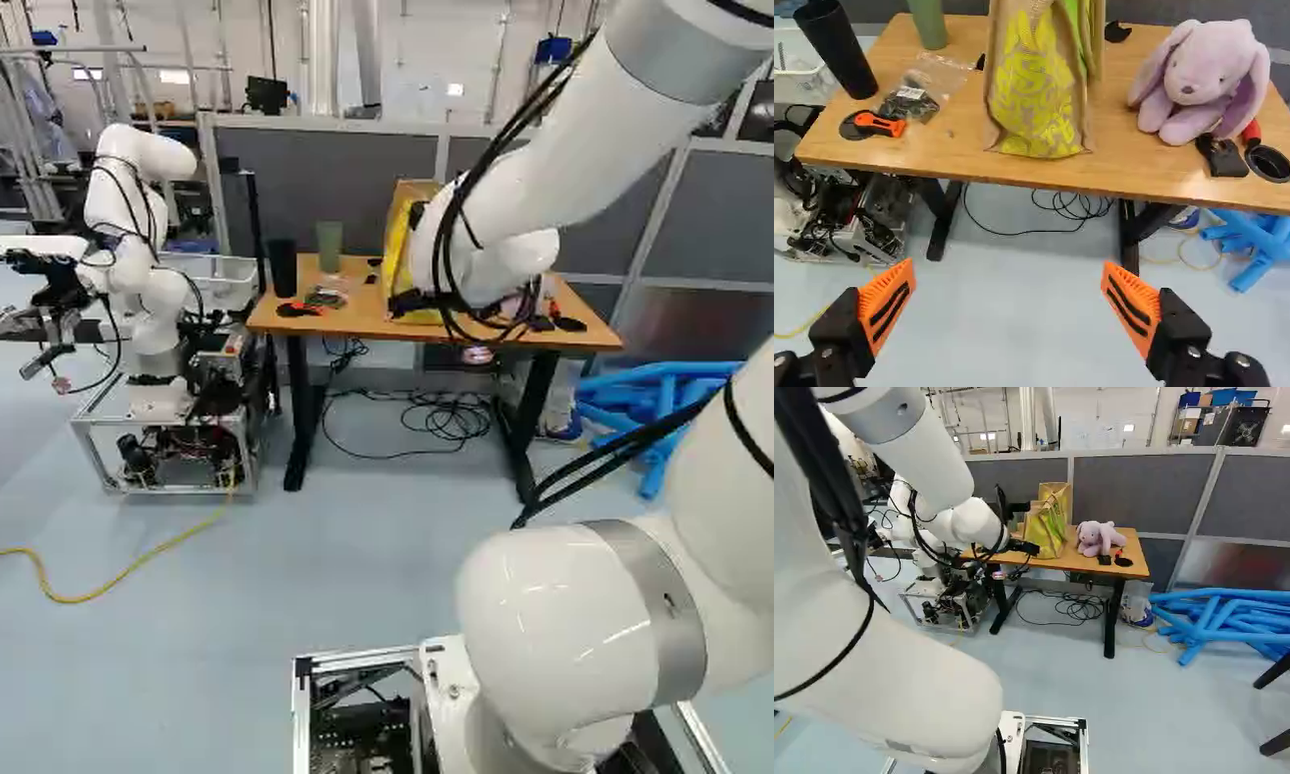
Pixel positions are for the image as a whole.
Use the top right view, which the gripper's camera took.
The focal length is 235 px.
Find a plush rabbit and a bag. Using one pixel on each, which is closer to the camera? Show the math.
Plush rabbit: at (1204, 85), depth ≈ 36.0 cm
Bag: at (1038, 94), depth ≈ 30.9 cm
Depths: 30.9 < 36.0
Closer to the camera: bag
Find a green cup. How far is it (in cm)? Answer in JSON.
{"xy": [922, 10], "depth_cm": 55.3}
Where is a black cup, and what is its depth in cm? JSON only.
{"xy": [836, 50], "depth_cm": 45.0}
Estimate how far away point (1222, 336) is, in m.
0.936
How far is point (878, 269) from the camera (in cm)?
108.0
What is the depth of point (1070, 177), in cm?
43.6
